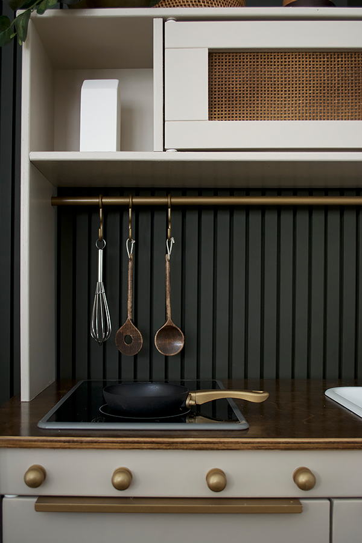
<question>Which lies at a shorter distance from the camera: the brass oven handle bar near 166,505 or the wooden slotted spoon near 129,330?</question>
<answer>the brass oven handle bar</answer>
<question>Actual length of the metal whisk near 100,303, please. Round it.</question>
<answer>17 cm</answer>
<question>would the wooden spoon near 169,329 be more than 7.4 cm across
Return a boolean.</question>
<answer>false</answer>
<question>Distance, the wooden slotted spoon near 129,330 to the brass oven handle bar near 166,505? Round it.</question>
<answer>31 cm</answer>
